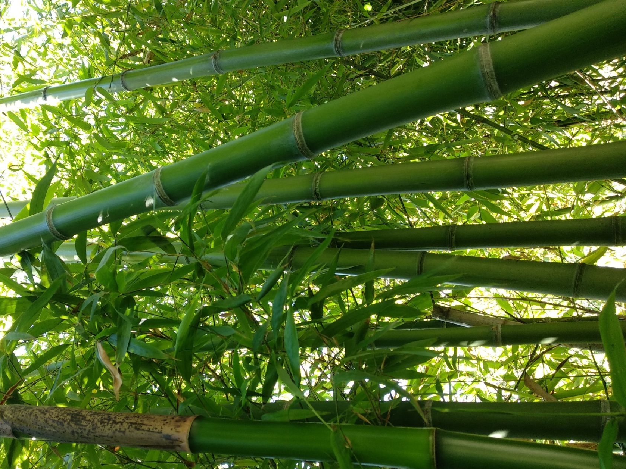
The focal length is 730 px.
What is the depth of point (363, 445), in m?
0.816
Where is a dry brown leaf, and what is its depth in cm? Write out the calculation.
Pixel: (111, 369)
Edge pixels: (98, 341), (119, 399)
Apparent size = sqrt((119 - 98)**2 + (399 - 341)**2) = 62 px
Real size ~ 7.3 cm
Distance from the camera = focal length * real size / apparent size = 730 * 7.3 / 62 = 86.0 cm
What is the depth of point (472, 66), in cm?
80.2
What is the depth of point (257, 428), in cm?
85.7
